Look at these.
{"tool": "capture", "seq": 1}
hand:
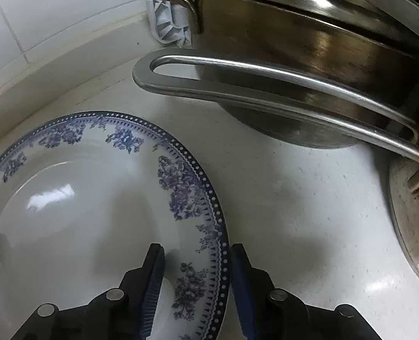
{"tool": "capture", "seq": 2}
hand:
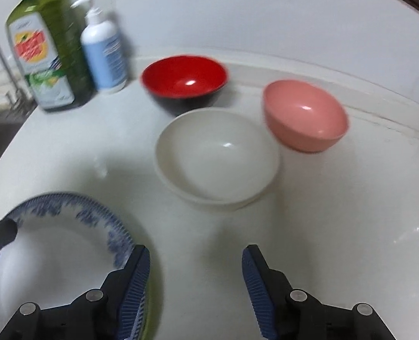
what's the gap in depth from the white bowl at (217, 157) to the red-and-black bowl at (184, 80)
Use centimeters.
5.3cm
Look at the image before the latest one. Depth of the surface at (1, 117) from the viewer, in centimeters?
15.8cm
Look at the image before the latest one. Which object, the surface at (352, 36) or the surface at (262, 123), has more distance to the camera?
the surface at (262, 123)
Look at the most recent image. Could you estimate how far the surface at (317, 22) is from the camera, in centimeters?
28.5cm
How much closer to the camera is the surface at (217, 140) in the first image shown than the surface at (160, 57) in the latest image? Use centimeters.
21.0cm
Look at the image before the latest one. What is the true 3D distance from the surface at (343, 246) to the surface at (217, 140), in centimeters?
10.5cm
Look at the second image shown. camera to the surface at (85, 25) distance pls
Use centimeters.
28.2cm
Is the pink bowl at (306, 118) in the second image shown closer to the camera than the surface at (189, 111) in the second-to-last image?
nope
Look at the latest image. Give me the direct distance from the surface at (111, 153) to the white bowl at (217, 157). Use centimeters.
13.7cm
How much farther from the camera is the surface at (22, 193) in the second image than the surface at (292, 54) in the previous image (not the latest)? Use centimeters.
14.6cm
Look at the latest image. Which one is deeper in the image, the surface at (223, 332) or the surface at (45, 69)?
the surface at (45, 69)
